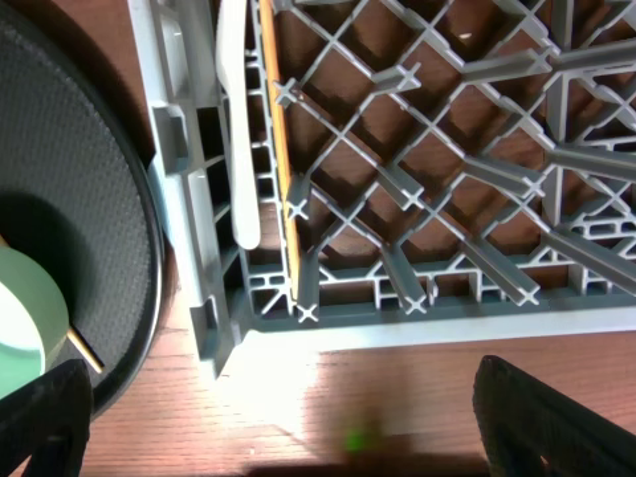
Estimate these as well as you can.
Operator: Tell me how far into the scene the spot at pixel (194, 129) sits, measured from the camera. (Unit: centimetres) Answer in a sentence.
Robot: From where the picture was taken, the spot at pixel (194, 129) is about 21.0 centimeters away.
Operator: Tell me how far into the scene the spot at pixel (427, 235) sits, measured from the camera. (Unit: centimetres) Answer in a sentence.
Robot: From where the picture was taken, the spot at pixel (427, 235) is about 30.0 centimeters away.
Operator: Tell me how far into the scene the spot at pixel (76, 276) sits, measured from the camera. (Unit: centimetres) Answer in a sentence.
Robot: From where the picture was taken, the spot at pixel (76, 276) is about 30.6 centimeters away.
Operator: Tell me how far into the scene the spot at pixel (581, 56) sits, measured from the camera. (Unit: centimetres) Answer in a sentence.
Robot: From where the picture was taken, the spot at pixel (581, 56) is about 24.1 centimeters away.
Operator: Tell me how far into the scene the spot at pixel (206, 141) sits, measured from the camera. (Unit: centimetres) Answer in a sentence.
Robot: From where the picture was taken, the spot at pixel (206, 141) is about 26.0 centimeters away.
